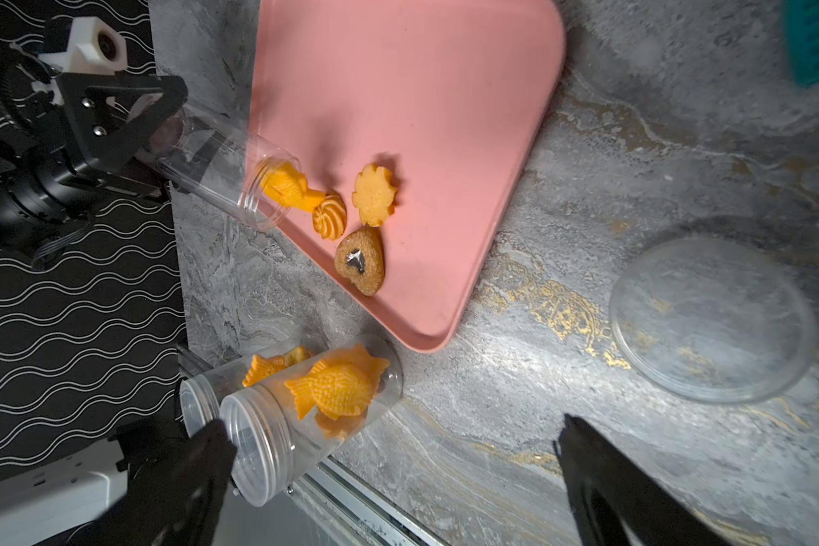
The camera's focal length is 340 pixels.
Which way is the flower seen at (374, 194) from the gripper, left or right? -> Should be left.
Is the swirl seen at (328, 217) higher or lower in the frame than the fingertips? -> In the frame, the swirl seen at (328, 217) appears higher than the fingertips.
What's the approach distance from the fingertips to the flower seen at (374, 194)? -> The flower seen at (374, 194): 18.2 cm.
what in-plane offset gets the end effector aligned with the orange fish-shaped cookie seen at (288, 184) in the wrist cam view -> Jog 9.2 cm left and 0.8 cm up.
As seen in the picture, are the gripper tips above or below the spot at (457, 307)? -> In the picture, the gripper tips are below the spot at (457, 307).
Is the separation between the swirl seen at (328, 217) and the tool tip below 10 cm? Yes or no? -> no
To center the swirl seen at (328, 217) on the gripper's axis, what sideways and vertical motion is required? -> To line the gripper up with the swirl seen at (328, 217) in its own frame, it should move 6.4 cm left and 2.2 cm down.
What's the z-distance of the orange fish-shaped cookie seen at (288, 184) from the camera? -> The orange fish-shaped cookie seen at (288, 184) sits about 27.5 cm away.
